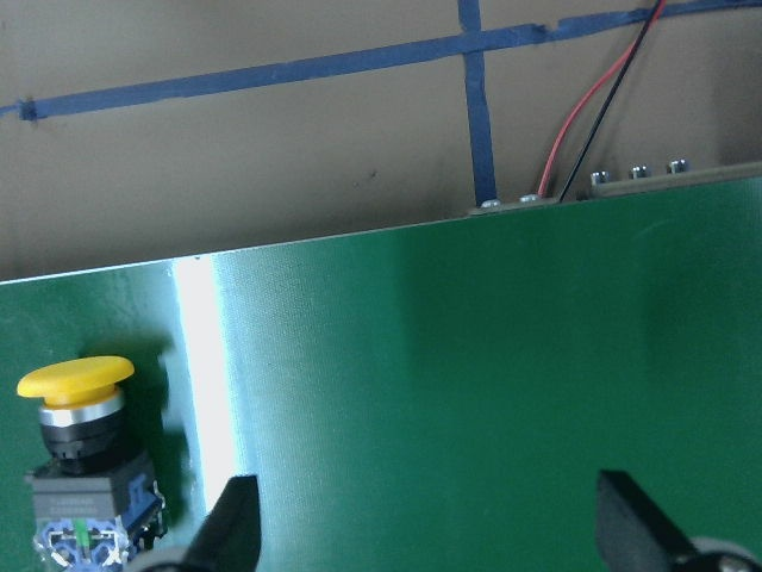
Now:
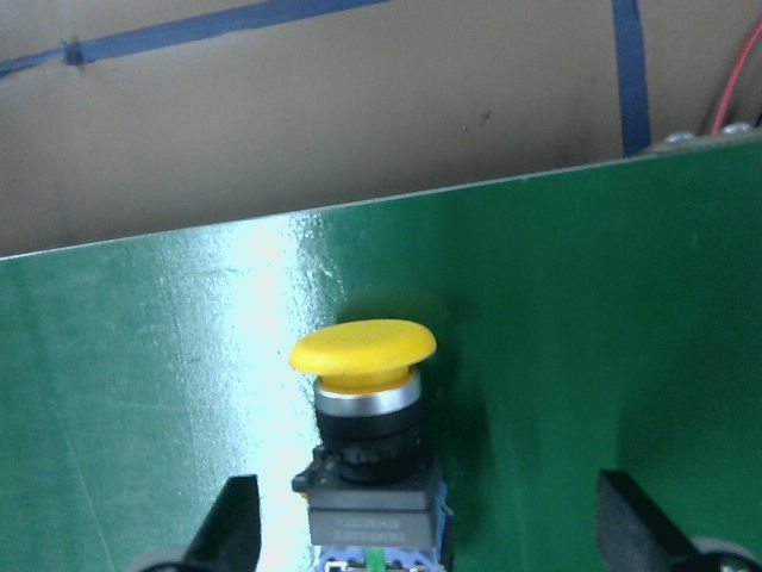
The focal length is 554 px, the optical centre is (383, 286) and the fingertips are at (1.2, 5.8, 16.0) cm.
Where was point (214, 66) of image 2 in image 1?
[151, 126]
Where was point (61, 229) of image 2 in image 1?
[12, 260]
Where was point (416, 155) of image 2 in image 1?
[318, 204]
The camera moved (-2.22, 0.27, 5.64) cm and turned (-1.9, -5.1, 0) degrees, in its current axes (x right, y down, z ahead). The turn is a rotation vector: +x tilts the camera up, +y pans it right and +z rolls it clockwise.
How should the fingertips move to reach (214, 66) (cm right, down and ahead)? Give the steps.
Same point in image 1: (151, 126)
Lens distortion: small
Corrected for the turn = (151, 126) rotated by (1.9, 5.1, 0) degrees = (205, 111)
Parallax in y = 111 - 66 = 45 px
Pixels from centre = 111 - 286 = -175 px
Depth = (focal length · move down - pixels from centre · move ahead) / parallax = (554 · 0.27 - (-175) · 5.64) / 45 = (149.58 - (-987)) / 45 = 1136.58 / 45 = 25.3 cm
Right of the camera = (x - centre x) · depth / focal length = (214 - 383) · 25.3 / 554 = -7.7 cm
Down from the camera = (y - centre y) · depth / focal length = (66 - 286) · 25.3 / 554 = -10.0 cm
Offset = (right, down, depth) - fingertips = (-7.7, -10.0, 25.3) - (1.2, 5.8, 16.0) = (-8.9, -15.8, 9.3) cm
Between the fingers? no
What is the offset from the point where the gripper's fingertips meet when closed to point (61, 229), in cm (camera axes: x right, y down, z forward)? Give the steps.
Same point in image 1: (12, 260)
Lens distortion: small
Corrected for the turn = (12, 260) rotated by (1.9, 5.1, 0) degrees = (79, 243)
Parallax in x = 79 - 61 = 18 px
Pixels from centre = 79 - 383 = -304 px
Depth = (focal length · move right - pixels from centre · move ahead) / parallax = (554 · (-2.22) - (-304) · 5.64) / 18 = (-1229.88 - (-1714.56)) / 18 = 484.68 / 18 = 26.9 cm
Right of the camera = (x - centre x) · depth / focal length = (61 - 383) · 26.9 / 554 = -15.6 cm
Down from the camera = (y - centre y) · depth / focal length = (229 - 286) · 26.9 / 554 = -2.8 cm
Offset = (right, down, depth) - fingertips = (-15.6, -2.8, 26.9) - (1.2, 5.8, 16.0) = (-16.8, -8.6, 10.9) cm
Between the fingers? no
